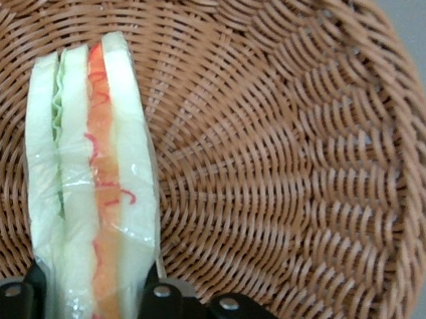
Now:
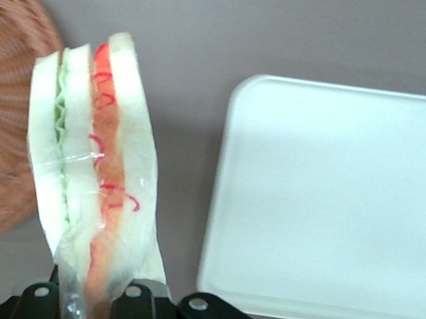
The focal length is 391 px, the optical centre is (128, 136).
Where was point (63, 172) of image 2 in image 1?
moved
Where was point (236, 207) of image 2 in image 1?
out of view
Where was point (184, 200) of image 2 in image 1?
out of view
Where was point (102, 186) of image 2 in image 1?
moved
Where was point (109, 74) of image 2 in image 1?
moved
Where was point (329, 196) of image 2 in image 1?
out of view
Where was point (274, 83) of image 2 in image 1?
out of view
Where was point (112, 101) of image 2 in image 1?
moved
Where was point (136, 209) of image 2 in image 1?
moved
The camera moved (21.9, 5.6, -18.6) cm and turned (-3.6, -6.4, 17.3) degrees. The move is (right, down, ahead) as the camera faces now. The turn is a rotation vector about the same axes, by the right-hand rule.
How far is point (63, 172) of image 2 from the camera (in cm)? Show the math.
Same point in image 1: it moved, so can't triangulate
Depth ≈ 15.0 cm
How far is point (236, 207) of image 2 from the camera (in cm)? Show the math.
Same point in image 1: out of view, so can't triangulate
Depth ≈ 42.3 cm
